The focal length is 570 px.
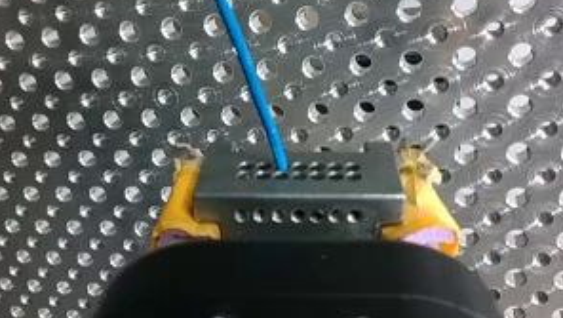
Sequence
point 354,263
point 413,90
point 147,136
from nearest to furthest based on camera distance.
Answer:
point 354,263 < point 413,90 < point 147,136

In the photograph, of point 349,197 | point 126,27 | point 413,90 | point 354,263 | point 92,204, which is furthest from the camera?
point 92,204

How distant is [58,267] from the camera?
328 mm

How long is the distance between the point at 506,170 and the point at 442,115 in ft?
0.117

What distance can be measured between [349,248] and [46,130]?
0.240 metres

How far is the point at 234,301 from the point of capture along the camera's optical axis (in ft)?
0.255

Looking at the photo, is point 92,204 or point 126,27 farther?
point 92,204

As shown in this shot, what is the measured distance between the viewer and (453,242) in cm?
11.9

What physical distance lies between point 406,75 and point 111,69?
13.3 centimetres

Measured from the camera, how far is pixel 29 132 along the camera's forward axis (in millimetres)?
291

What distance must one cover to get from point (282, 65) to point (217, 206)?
129mm

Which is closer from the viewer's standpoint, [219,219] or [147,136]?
[219,219]

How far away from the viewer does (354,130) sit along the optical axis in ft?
0.797

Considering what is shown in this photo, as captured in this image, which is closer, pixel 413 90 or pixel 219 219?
pixel 219 219

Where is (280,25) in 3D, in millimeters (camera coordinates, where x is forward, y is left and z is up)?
(232, 0, 54)

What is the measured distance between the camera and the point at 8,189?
1.021 ft

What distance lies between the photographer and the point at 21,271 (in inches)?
13.29

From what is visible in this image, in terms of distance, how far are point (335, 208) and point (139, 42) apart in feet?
0.541

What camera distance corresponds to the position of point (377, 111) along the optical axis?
0.236 metres

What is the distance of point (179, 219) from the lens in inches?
4.76

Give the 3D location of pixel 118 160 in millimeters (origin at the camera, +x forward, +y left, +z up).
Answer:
(285, 80, -1)

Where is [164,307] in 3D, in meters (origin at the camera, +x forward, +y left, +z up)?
(0.078, 0.016, -0.020)

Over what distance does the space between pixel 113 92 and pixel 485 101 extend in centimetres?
16.5
